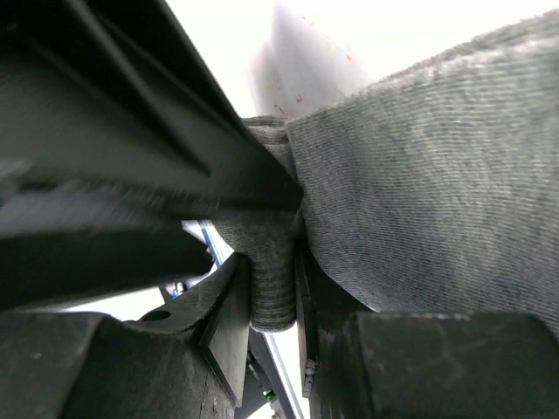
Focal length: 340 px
Q1. i need the depth for the spot at pixel (x=362, y=201)
Tell me briefly.
A1. Close to 101 mm.

Q2. Does the camera see the spot at pixel (x=417, y=115) from a shorter distance than the spot at pixel (x=280, y=15)?
A2. Yep

Q3. The spot at pixel (x=162, y=167) is how far from the camera? Tell me briefly.
A3. Its depth is about 71 mm.

Q4. Tell me how far into the scene the spot at pixel (x=435, y=136) sits, measured from the camera. Tell me briefly.
A4. I'd estimate 72 mm.

Q5. Which is the more faraway one, the spot at pixel (x=327, y=147) or the spot at pixel (x=504, y=156)? Tell me briefly.
A5. My answer is the spot at pixel (x=327, y=147).

Q6. Compute the norm of the vector from the spot at pixel (x=504, y=156) to the spot at pixel (x=362, y=201). Tell me briefly.
A6. The distance is about 42 mm.

Q7. Distance, the spot at pixel (x=417, y=115) to the spot at pixel (x=280, y=15)? Tell me briefly.
A7. The distance is about 59 mm.

Q8. what is distance between the spot at pixel (x=162, y=167) and the spot at pixel (x=435, y=136)
Tell me briefly.
A8. Estimated: 57 mm.

